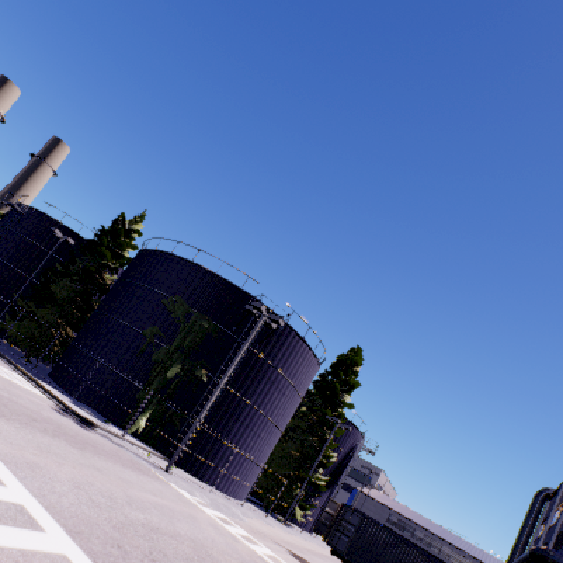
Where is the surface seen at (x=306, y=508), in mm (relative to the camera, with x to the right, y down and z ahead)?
(2010, 19858, 37827)

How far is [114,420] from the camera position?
26.7 meters

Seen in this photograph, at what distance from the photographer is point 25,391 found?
1896 centimetres

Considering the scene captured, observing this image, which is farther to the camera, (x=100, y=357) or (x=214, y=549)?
(x=100, y=357)

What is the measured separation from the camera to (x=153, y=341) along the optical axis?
94.8 ft

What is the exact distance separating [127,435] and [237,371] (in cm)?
846

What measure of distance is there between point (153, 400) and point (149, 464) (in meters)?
6.63

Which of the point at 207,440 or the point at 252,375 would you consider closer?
the point at 207,440

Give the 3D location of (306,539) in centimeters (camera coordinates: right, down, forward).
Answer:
(203, 2258, 3765)

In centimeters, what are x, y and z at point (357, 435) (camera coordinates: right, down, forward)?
(810, 1746, 5018)

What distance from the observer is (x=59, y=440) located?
13.7 metres

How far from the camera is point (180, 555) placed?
33.1 ft

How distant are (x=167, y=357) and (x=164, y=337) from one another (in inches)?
54.6

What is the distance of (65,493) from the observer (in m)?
8.98

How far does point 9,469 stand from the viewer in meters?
8.16

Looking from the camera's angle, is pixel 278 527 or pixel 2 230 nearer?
pixel 278 527

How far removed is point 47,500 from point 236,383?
72.1 ft

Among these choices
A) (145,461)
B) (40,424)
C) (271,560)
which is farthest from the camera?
(145,461)

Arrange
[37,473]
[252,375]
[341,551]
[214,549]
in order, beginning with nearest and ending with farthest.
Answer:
[37,473] → [214,549] → [341,551] → [252,375]

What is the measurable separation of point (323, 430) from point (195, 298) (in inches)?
774

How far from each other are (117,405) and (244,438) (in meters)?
9.06

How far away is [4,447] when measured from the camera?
9.34 meters

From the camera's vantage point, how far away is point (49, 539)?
639 centimetres
